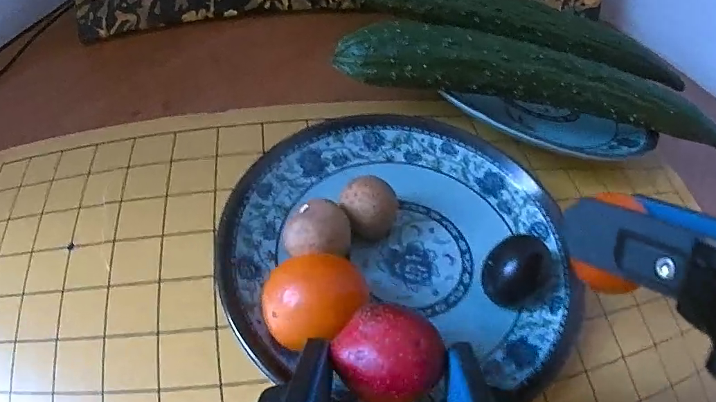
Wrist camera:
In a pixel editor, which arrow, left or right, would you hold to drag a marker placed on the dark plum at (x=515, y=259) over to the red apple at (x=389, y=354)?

left

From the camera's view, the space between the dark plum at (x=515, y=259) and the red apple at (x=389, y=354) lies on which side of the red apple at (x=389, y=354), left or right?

right

